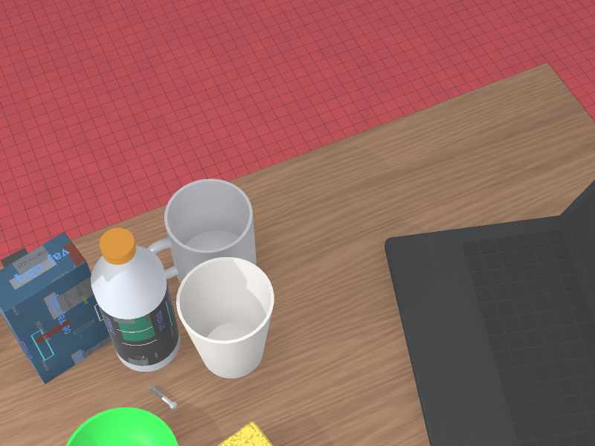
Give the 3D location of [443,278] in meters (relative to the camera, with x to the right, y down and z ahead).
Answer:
(0.156, 0.059, 1.028)

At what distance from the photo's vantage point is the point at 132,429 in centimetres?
94.0

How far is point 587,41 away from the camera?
226.4 cm

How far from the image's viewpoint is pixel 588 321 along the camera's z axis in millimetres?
1001

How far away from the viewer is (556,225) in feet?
3.489

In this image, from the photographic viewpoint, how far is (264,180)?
3.648 ft

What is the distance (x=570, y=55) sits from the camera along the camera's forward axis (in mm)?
2242

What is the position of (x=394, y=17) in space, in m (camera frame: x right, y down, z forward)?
(0.232, -0.492, 2.308)

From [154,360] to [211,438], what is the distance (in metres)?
0.096

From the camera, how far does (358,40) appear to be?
2269 millimetres

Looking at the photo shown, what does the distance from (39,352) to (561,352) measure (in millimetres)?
519

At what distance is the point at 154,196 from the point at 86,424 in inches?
45.01

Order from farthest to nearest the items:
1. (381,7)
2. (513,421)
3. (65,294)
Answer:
(381,7)
(513,421)
(65,294)

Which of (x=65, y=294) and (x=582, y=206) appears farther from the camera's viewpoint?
(x=582, y=206)

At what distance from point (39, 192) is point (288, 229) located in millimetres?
1107

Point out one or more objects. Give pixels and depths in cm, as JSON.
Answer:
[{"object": "mug", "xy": [207, 226], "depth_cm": 106.1}, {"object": "bolt", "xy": [163, 398], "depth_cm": 96.3}]

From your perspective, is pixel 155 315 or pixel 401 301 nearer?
pixel 155 315

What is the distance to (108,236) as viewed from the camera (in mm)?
837
